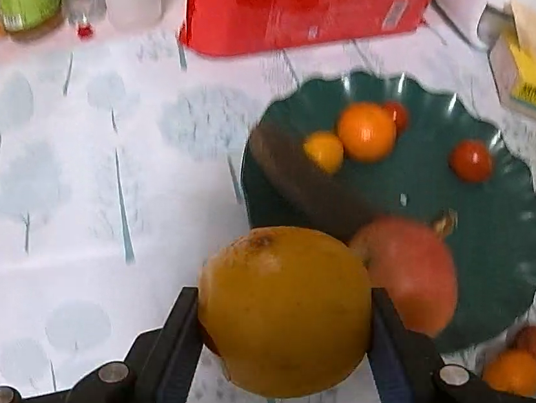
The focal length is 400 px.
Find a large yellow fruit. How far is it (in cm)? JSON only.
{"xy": [281, 297], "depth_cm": 9.4}
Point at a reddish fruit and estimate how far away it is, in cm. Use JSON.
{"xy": [407, 260], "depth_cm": 18.3}
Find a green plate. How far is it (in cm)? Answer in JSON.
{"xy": [497, 242], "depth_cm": 27.3}
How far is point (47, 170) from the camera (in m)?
0.27
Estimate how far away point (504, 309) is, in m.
0.23
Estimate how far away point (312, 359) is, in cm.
9.4
